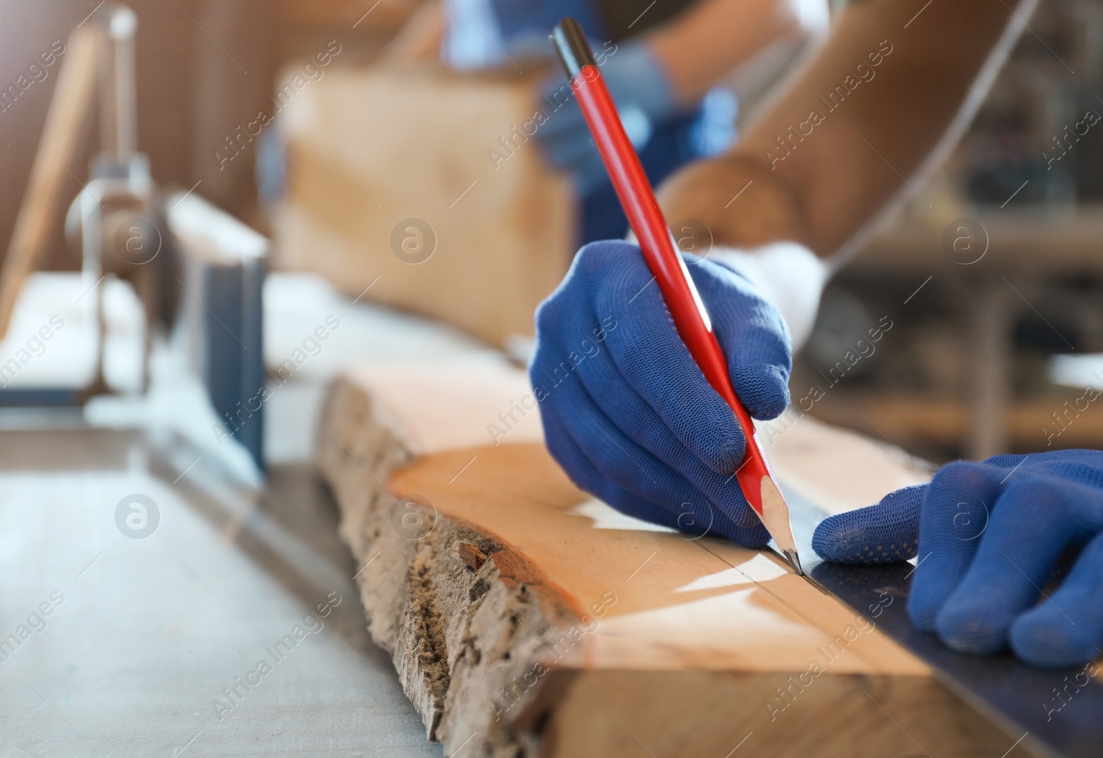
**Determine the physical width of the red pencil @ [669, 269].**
About 8 mm.

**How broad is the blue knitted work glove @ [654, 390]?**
About 96 mm.

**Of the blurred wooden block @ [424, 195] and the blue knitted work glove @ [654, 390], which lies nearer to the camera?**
The blue knitted work glove.

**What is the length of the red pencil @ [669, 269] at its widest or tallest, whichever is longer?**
About 170 mm.

